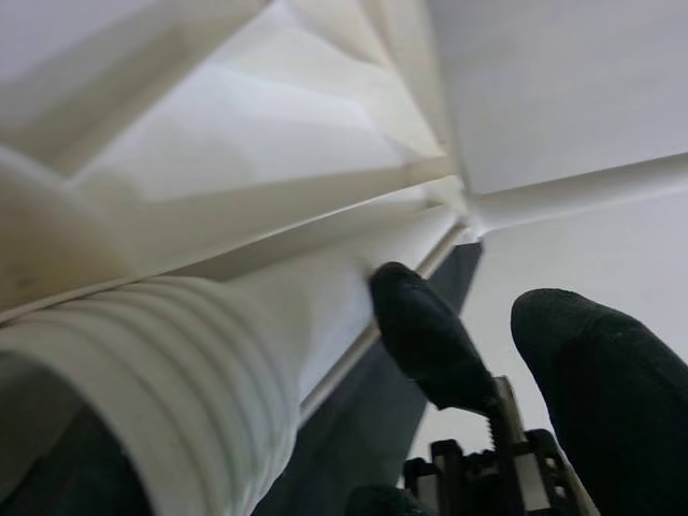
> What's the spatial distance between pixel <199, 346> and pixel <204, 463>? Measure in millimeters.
18
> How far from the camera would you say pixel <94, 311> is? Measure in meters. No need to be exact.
0.07
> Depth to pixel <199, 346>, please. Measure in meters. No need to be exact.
0.07
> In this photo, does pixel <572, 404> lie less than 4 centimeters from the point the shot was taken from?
No
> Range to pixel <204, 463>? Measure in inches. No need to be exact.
3
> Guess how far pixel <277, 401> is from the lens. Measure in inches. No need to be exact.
3
